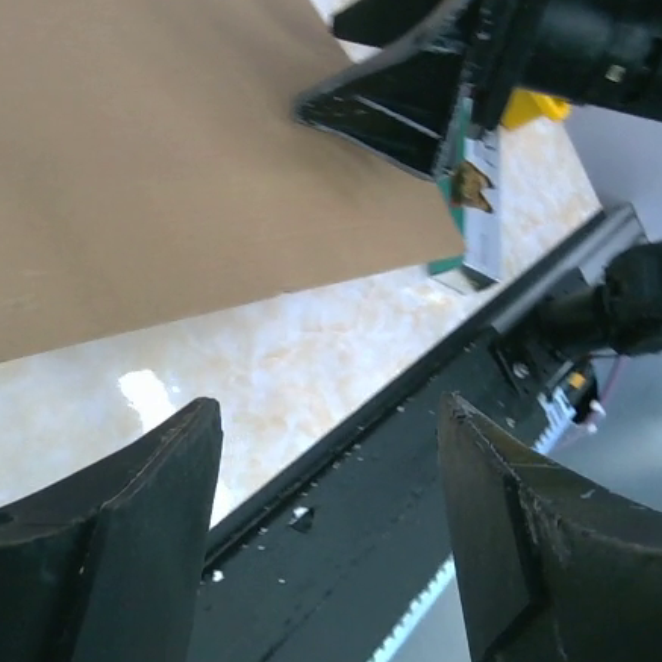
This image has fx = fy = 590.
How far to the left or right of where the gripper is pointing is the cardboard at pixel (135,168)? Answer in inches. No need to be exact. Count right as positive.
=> -3
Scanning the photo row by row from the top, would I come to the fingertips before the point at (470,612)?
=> yes
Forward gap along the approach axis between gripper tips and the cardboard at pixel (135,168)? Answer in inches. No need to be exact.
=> 5
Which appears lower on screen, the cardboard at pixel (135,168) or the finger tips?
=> the finger tips
